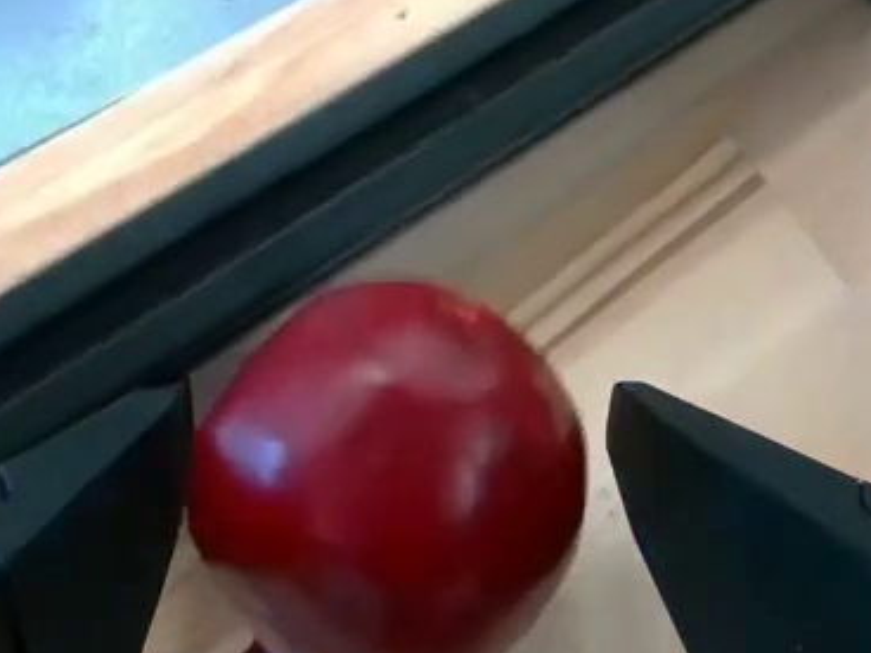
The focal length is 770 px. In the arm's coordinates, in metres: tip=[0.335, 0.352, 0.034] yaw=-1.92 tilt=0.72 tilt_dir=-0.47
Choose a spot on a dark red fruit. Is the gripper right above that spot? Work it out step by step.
Dark red fruit: pixel (386, 483)
Where the gripper would land: (404, 426)
Offset right in the image ≈ -0.006 m
Offset up in the image ≈ -0.011 m
Image right, in the arm's axes = (cos(yaw), sin(yaw)) = (cos(-1.92), sin(-1.92)) = (-0.342, -0.940)
Image up, in the arm's axes = (-sin(yaw), cos(yaw)) = (0.940, -0.342)
Move = offset right × image right + offset up × image up = -0.006 × (-0.342, -0.940) + (-0.011) × (0.940, -0.342) = (-0.008, 0.009) m
Goal = tip + move = (0.335, 0.352) + (-0.008, 0.009) = (0.327, 0.361) m
Distance to move = √((-0.008)² + 0.009²) = 0.012 m
Lined up (within 0.02 m)? 0.012 < 0.02, so yes
